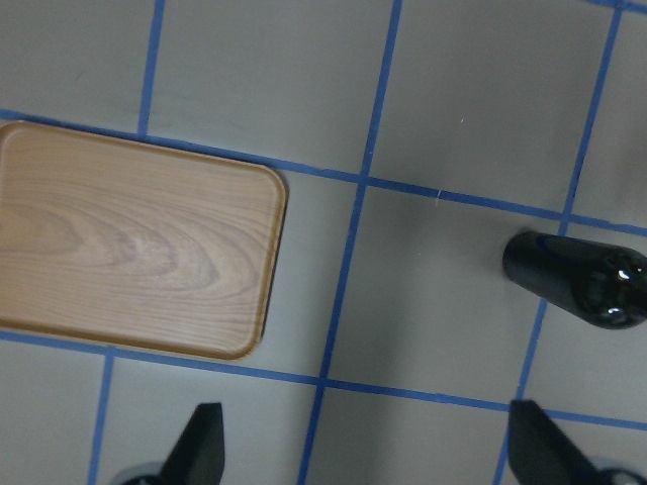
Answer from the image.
(1) Would you say point [547, 285] lies more than 0.3m from where the camera is?
A: Yes
B: No
Solution: A
(2) closer to camera: point [630, 312] or point [370, 270]?
A: point [630, 312]
B: point [370, 270]
Solution: A
(3) Quick one: depth of point [390, 250]?
A: 0.53m
B: 1.00m
C: 0.29m
D: 1.87m
Solution: A
(4) What's the depth to point [77, 286]?
A: 0.78m
B: 0.51m
C: 0.34m
D: 0.22m
Solution: B
(5) i need the depth for point [361, 326]
A: 0.27m
B: 2.25m
C: 0.54m
D: 1.11m
Solution: C
(6) Please tell me the depth of point [235, 142] as seen from the camera.
A: 0.51m
B: 0.34m
Solution: A
(7) Distance between point [630, 312] and point [361, 326] please
A: 0.12m
B: 0.27m
C: 0.06m
Solution: B
